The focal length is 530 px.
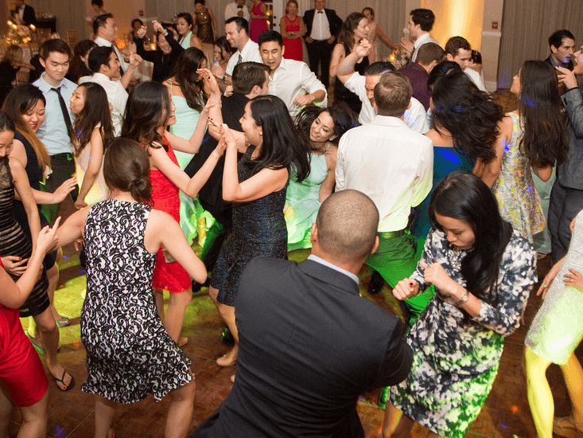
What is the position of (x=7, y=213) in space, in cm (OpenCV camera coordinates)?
(-128, -3, 238)

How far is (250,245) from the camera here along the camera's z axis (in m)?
2.49

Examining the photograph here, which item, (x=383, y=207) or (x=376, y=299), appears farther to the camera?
(x=376, y=299)

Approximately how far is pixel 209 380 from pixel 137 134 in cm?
130

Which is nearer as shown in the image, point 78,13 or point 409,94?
point 409,94

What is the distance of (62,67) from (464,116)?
2.61 metres

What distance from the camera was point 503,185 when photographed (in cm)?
293

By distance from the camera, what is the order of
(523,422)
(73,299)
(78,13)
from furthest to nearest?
(78,13) > (73,299) > (523,422)

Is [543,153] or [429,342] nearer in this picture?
[429,342]

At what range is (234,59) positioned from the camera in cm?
478

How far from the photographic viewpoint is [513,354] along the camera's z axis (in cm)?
289

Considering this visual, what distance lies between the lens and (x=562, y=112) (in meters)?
2.85

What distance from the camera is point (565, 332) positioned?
6.89ft

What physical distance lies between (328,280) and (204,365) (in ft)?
5.67

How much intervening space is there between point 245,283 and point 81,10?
41.9 feet

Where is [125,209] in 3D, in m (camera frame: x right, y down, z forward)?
(-0.57, -0.03, 1.81)

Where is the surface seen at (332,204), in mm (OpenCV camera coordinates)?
(117, -41, 1484)

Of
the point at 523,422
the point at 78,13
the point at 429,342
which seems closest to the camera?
the point at 429,342

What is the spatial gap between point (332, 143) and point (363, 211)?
1708 millimetres

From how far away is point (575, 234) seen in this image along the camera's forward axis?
7.06 ft

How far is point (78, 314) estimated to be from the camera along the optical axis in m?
3.30

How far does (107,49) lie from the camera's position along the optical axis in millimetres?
3758

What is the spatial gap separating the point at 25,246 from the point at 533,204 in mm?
2730
